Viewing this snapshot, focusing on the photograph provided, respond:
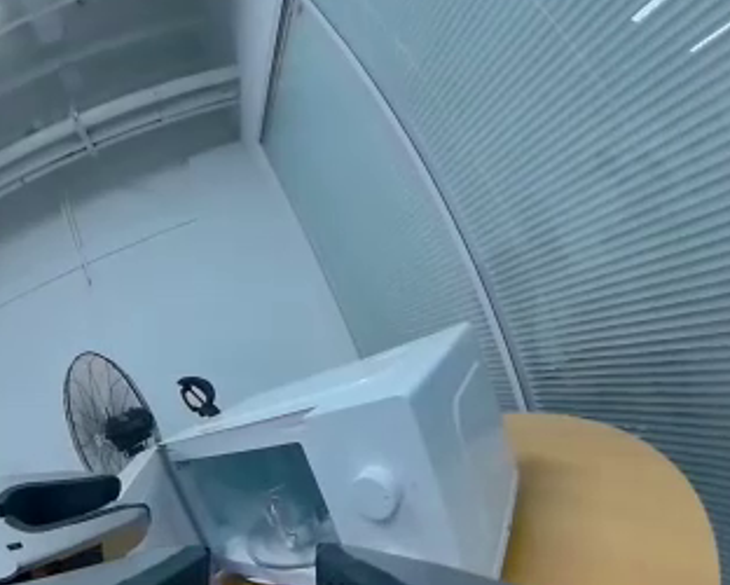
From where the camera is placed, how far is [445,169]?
102.7 centimetres

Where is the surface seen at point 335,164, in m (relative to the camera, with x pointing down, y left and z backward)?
(-0.537, 0.107, -1.503)

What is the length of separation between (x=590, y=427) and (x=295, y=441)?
0.54m

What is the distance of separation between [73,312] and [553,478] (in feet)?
7.54

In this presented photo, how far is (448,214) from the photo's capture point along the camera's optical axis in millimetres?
1070

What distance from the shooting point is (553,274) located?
85.1cm

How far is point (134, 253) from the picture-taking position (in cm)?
185.8

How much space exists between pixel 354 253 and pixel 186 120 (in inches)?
65.33

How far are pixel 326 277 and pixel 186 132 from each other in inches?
56.40

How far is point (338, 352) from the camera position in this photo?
2011 mm

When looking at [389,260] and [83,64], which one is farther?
[83,64]

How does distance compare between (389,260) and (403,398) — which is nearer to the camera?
(403,398)

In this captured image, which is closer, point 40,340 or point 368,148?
point 368,148

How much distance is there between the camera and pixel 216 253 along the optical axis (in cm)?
200.1

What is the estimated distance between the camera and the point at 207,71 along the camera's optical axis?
180.2cm

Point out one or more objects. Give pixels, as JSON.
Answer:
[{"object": "clear glass cup", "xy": [277, 525]}]

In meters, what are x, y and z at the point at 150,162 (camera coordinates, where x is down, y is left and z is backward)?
(-0.927, 1.348, -2.059)

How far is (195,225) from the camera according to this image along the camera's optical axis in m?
2.02
